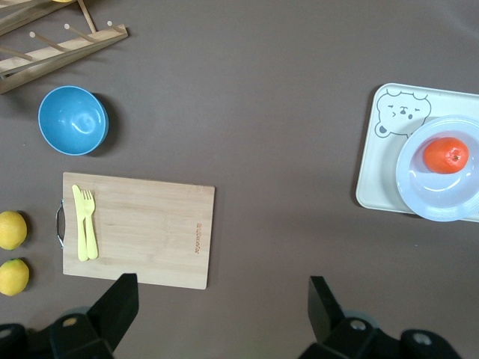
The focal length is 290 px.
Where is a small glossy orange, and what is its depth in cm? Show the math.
Pixel: (447, 155)
Edges: (446, 137), (446, 173)
Size in pixels = 173 - 137 = 36 px
Physical size ≈ 7.3 cm
Distance = focal length · physical size / size in pixels = 290 · 7.3 / 36 = 58.8 cm
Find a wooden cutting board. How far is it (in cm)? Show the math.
Pixel: (150, 224)
Edges: (65, 224), (211, 238)
Size in pixels = √((211 - 65)² + (238 - 224)²) = 147 px
Physical size ≈ 32.6 cm
Distance = focal length · physical size / size in pixels = 290 · 32.6 / 147 = 64.3 cm
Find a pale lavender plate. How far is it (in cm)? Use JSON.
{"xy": [419, 190], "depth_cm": 62.7}
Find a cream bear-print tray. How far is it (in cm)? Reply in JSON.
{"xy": [373, 187], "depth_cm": 62.7}
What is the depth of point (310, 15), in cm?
58.0
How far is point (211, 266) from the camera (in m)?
0.662
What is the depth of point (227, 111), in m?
0.610
